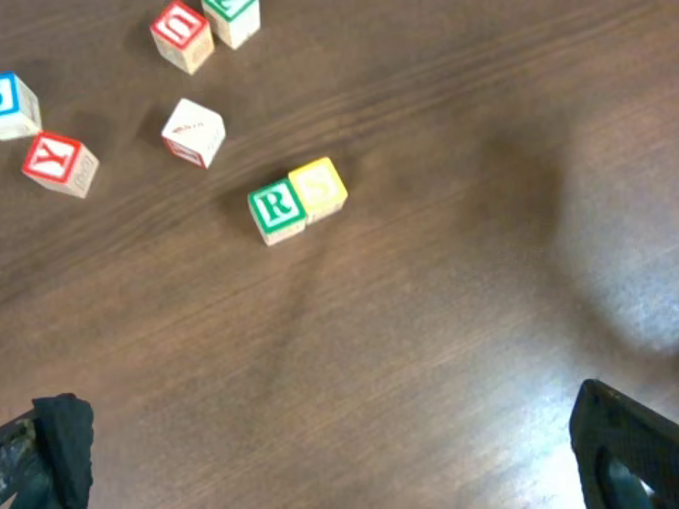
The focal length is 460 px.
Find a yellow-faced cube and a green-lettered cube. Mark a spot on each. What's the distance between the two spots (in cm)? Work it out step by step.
Yellow-faced cube: pixel (314, 178), depth ≈ 30.5 cm
Green-lettered cube: pixel (277, 209), depth ≈ 29.9 cm
Gap in the image plane ≈ 3.2 cm
Depth gap = 30.5 - 29.9 = 0.6 cm
Total distance = √(gap in the image plane² + depth gap²) = √(3.2² + 0.6²) = 3.3 cm
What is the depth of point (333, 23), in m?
0.364
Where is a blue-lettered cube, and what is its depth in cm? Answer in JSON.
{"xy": [0, 96], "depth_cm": 30.0}
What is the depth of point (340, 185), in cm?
30.6
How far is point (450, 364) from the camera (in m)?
0.319
